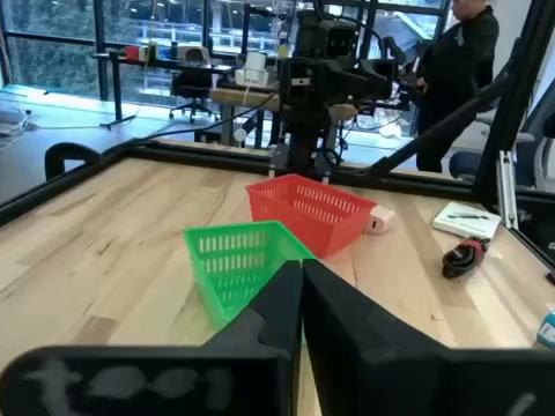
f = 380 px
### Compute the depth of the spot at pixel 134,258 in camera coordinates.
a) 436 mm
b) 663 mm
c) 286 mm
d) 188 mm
a)

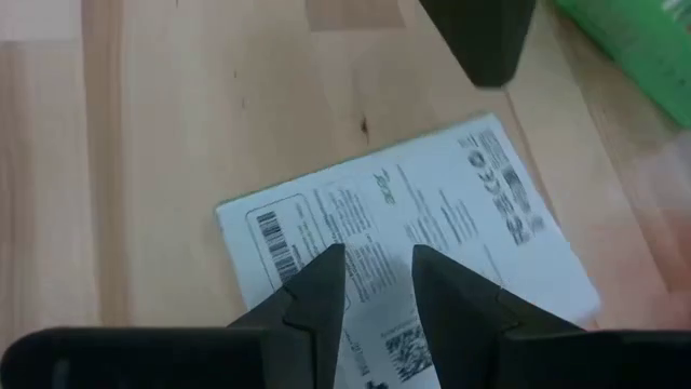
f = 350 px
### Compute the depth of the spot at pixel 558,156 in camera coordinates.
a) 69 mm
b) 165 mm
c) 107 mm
b)

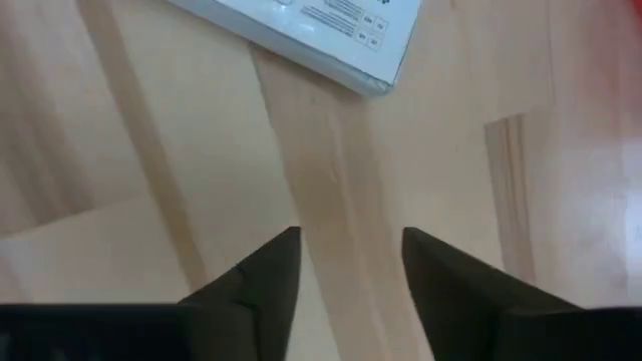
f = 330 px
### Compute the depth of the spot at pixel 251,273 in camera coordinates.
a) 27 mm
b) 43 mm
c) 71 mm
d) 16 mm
c)

